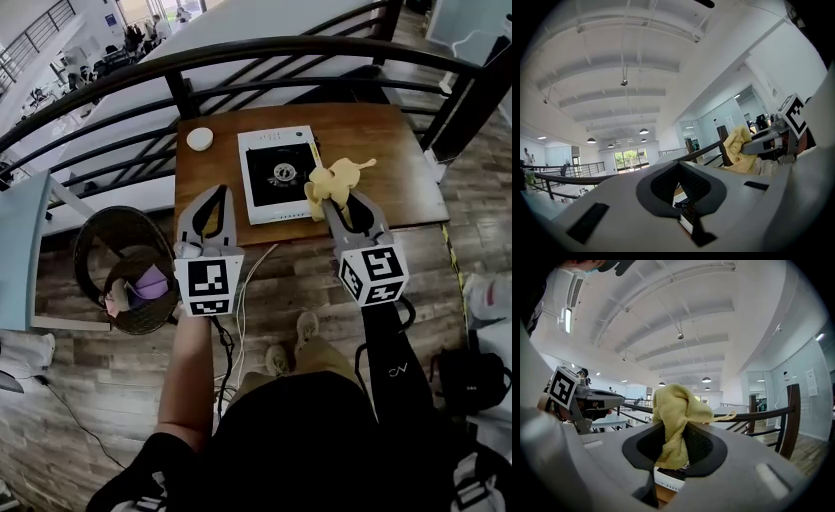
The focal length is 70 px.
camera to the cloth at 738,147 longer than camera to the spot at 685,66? no
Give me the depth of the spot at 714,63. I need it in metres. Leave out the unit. 1.17
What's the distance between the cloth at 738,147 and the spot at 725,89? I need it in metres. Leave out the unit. 3.60
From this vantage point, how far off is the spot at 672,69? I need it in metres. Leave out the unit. 2.16
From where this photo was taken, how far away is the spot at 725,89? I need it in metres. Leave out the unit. 2.72
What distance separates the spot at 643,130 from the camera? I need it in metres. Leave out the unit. 3.66
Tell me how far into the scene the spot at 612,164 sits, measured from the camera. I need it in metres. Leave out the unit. 4.59
